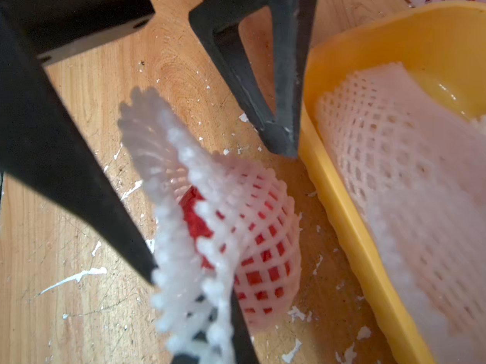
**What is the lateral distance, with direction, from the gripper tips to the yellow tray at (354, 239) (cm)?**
Right by 7.0 cm

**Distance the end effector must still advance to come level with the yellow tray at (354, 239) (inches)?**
Approximately 1.4 in

